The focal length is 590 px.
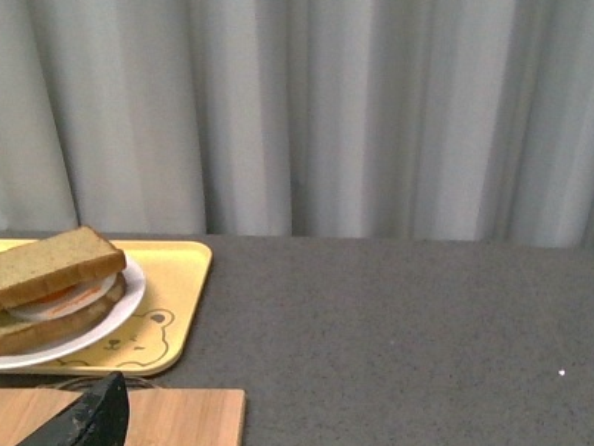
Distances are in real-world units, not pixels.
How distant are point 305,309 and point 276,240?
153 millimetres

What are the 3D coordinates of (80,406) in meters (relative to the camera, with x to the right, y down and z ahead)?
(-0.032, 0.027, 0.086)

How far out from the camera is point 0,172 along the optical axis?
71.1 centimetres

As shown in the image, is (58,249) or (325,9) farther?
(325,9)

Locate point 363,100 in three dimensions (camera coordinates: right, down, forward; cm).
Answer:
(7.6, -13.8, 67.4)

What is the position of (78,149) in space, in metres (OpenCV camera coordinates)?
(-0.264, -0.089, 0.722)

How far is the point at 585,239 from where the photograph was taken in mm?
746

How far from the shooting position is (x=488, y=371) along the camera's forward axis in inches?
20.16

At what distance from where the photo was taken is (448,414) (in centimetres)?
46.7

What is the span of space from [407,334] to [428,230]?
23.9 centimetres

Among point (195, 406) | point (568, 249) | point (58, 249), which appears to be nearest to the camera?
point (195, 406)

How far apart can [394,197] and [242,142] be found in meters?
0.208

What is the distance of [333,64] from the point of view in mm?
676

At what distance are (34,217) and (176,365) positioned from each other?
1.139 feet

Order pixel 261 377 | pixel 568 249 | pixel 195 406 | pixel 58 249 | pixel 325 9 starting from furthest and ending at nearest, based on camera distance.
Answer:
1. pixel 568 249
2. pixel 325 9
3. pixel 58 249
4. pixel 261 377
5. pixel 195 406

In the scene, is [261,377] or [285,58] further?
[285,58]

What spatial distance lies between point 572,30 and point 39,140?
616mm

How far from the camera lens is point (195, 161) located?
727 millimetres

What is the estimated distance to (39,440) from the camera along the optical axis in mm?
79

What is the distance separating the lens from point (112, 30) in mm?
627

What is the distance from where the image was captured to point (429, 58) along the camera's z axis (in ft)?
2.238

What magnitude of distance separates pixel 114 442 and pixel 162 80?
612mm

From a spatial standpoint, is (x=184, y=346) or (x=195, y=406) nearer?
(x=195, y=406)
